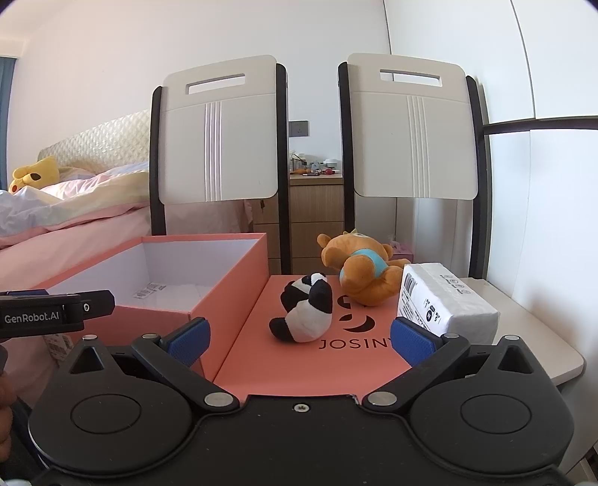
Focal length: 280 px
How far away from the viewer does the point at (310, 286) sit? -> 36 cm
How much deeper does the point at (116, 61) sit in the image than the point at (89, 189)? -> 70 cm
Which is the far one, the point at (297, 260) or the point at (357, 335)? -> the point at (297, 260)
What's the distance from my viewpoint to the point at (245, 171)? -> 56 cm
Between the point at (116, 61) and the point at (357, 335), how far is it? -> 207 cm
